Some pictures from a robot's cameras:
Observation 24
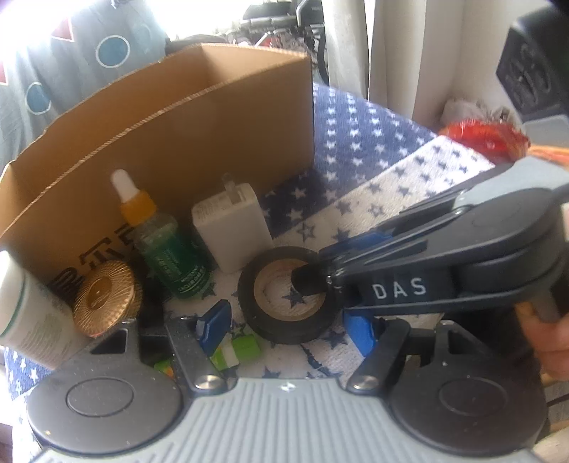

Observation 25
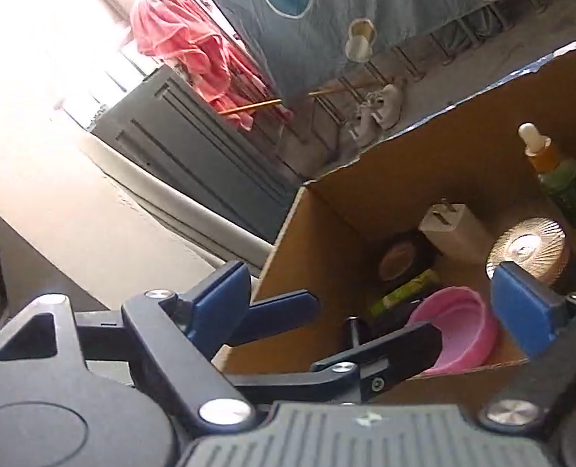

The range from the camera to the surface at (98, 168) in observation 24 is 0.129 m.
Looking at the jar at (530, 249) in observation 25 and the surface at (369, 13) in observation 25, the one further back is the surface at (369, 13) in observation 25.
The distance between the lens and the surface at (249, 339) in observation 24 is 0.159 m.
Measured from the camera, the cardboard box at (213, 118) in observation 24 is 0.163 m away.
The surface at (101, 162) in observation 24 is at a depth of 0.128 m.
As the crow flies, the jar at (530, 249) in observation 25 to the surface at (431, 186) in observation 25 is 0.132 m.
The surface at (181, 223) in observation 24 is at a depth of 0.205 m.
